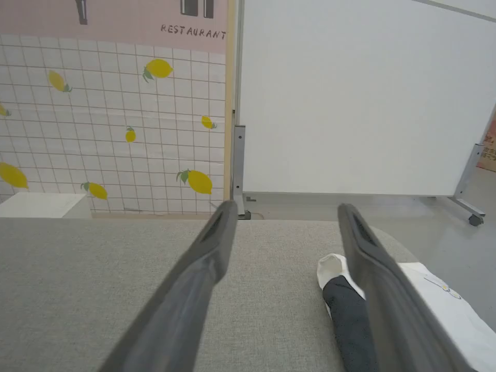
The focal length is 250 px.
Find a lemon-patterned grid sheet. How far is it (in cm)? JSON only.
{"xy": [86, 117], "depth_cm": 73.2}
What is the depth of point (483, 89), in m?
1.066
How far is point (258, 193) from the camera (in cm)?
115.8
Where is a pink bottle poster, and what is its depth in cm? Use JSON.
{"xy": [173, 24], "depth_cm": 66.8}
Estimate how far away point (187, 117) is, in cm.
77.3
